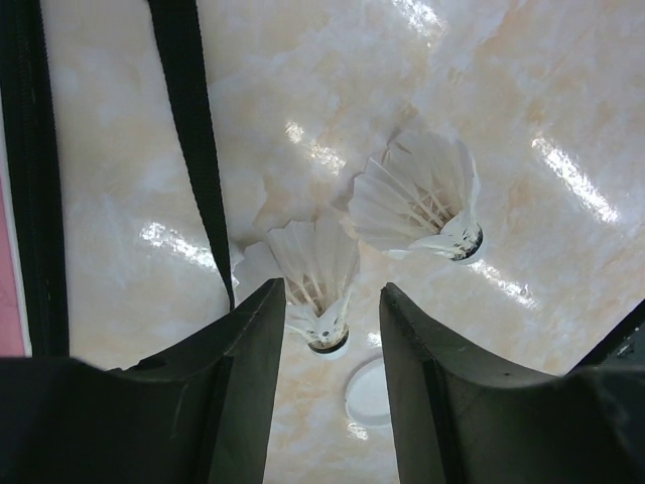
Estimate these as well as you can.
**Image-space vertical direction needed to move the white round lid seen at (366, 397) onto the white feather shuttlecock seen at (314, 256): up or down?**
Up

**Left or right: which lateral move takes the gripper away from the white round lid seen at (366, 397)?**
Left

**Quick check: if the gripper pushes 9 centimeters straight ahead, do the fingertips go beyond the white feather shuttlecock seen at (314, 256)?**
Yes

